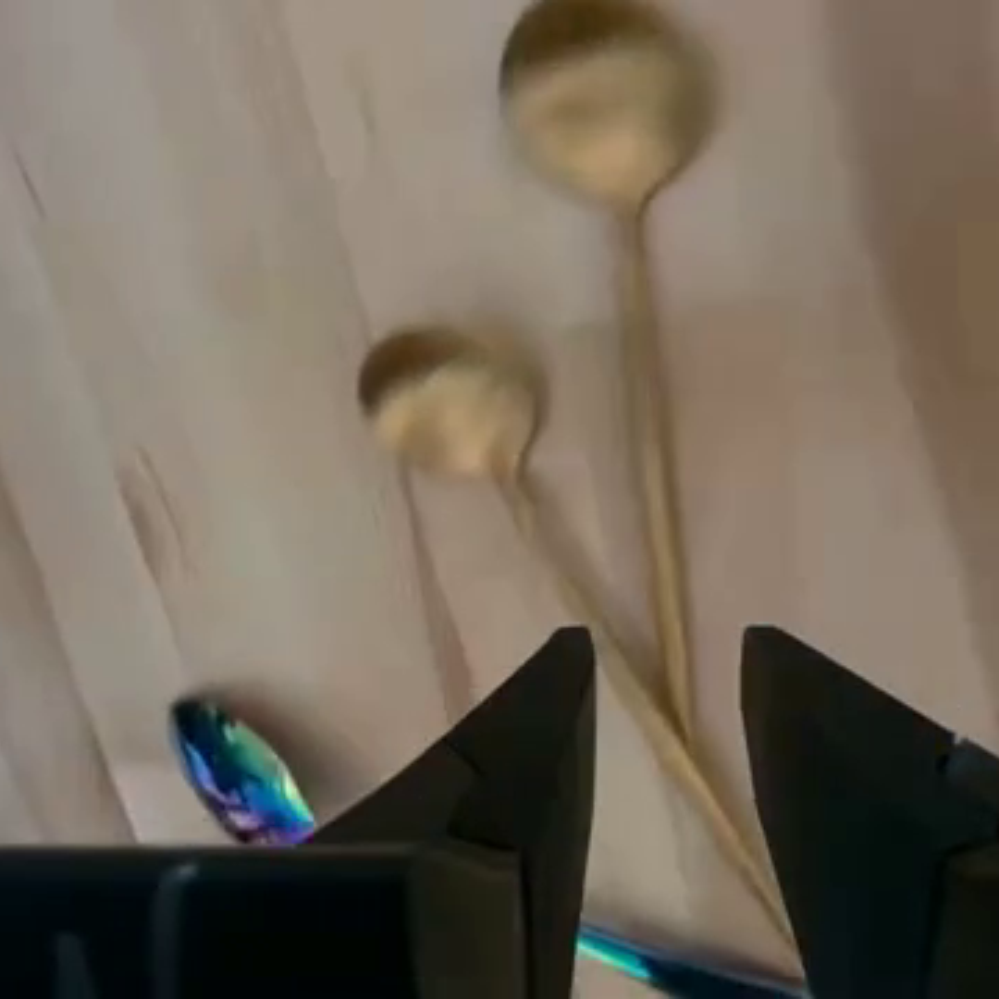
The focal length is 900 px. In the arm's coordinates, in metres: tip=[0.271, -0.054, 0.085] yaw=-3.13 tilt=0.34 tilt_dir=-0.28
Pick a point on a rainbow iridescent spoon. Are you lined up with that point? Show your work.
Rainbow iridescent spoon: pixel (234, 772)
Going straight down, the gripper lands at: (779, 486)
Gap right in the image ≈ -0.145 m
Gap up in the image ≈ -0.093 m
Image right, in the arm's axes = (cos(yaw), sin(yaw)) = (cos(-3.13), sin(-3.13)) = (-1.000, -0.012)
Image up, in the arm's axes = (-sin(yaw), cos(yaw)) = (0.012, -1.000)
Move = gap right * image right + gap up * image up = -0.145 * (-1.000, -0.012) + (-0.093) * (0.012, -1.000) = (0.144, 0.095) m
Goal = tip + move = (0.271, -0.054) + (0.144, 0.095) = (0.415, 0.041) m
Length of the move = sqrt(0.144^2 + 0.095^2) = 0.173 m
Lined up (within 0.02 m)? 0.173 >= 0.02, so no
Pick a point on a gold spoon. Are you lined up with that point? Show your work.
Gold spoon: pixel (606, 81)
Going straight down, the gripper lands at: (779, 486)
Gap right in the image ≈ -0.034 m
Gap up in the image ≈ 0.078 m
Image right, in the arm's axes = (cos(yaw), sin(yaw)) = (cos(-3.13), sin(-3.13)) = (-1.000, -0.012)
Image up, in the arm's axes = (-sin(yaw), cos(yaw)) = (0.012, -1.000)
Move = gap right * image right + gap up * image up = -0.034 * (-1.000, -0.012) + 0.078 * (0.012, -1.000) = (0.035, -0.078) m
Goal = tip + move = (0.271, -0.054) + (0.035, -0.078) = (0.306, -0.132) m
Length of the move = sqrt(0.035^2 + (-0.078)^2) = 0.085 m
Lined up (within 0.02 m)? 0.085 >= 0.02, so no
